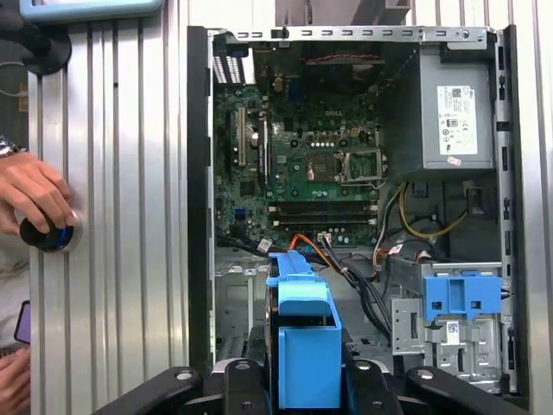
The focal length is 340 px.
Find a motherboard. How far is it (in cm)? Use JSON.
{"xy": [300, 163], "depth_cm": 51.9}
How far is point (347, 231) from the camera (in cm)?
51.0
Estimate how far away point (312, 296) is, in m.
0.114
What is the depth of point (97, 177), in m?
0.533
